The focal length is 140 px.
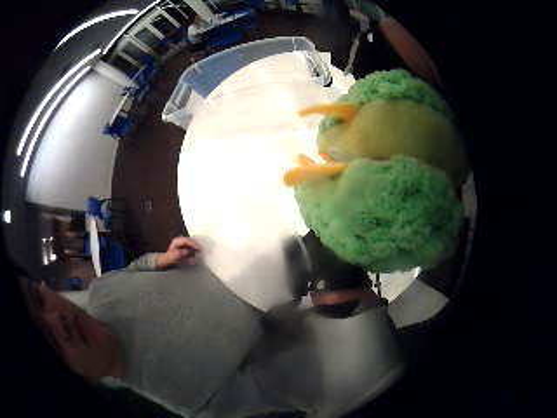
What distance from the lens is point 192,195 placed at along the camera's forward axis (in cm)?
48.4

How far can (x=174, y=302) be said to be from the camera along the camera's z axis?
0.270 meters

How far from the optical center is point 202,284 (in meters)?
0.381

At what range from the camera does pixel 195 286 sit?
36.2 cm

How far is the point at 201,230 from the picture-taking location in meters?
0.452

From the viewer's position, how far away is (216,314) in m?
0.280

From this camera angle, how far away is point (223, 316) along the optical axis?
0.923 ft

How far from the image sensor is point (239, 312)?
30.8cm

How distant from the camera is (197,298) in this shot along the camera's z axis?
313 millimetres
